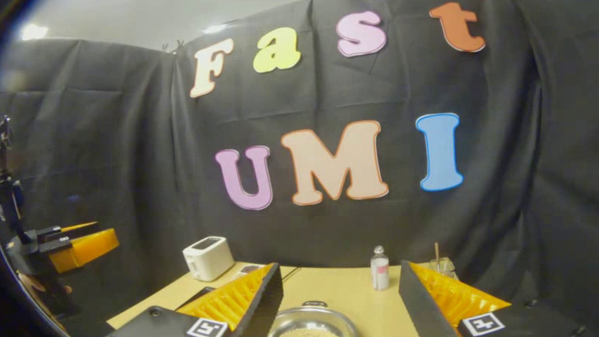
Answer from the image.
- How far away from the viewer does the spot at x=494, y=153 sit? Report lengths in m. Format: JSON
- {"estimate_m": 0.647}
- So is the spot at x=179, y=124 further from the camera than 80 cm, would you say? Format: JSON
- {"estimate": true}
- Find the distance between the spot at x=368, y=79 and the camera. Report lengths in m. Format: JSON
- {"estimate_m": 0.797}
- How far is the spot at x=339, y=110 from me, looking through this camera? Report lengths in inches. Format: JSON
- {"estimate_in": 33.5}
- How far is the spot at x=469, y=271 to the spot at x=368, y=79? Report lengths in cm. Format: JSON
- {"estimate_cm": 98.7}
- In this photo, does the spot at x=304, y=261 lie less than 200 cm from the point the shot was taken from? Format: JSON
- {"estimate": true}
